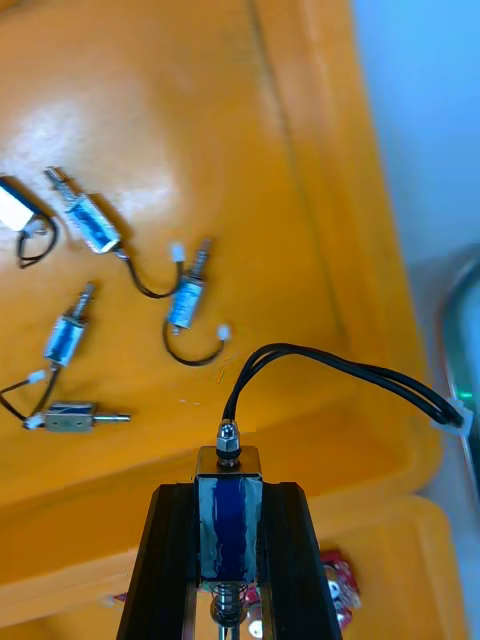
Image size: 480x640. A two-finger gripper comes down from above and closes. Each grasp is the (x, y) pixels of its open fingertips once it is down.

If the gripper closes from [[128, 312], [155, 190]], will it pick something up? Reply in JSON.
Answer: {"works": false, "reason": "misses"}

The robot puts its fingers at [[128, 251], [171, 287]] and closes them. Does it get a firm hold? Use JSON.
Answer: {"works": false, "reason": "finger_hits_object"}

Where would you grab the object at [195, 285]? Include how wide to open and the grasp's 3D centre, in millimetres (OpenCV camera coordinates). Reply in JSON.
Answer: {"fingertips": [[162, 271], [220, 288]], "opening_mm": 35, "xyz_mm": [-23, -18, 228]}

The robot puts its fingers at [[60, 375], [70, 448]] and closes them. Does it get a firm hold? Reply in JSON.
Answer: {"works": true}

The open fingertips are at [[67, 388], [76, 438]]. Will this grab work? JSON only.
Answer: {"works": true}

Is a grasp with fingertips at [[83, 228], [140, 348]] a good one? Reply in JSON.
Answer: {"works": false, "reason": "finger_hits_object"}

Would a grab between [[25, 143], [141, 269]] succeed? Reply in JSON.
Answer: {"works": true}

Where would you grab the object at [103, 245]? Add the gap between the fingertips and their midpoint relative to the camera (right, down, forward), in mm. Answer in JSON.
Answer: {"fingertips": [[66, 239], [119, 191]], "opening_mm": 41, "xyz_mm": [-76, -52, 215]}

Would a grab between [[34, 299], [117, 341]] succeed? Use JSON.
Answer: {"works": true}

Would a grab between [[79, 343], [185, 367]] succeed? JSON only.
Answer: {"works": false, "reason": "finger_hits_object"}

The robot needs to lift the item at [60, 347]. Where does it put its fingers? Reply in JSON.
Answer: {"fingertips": [[48, 306], [104, 336]]}

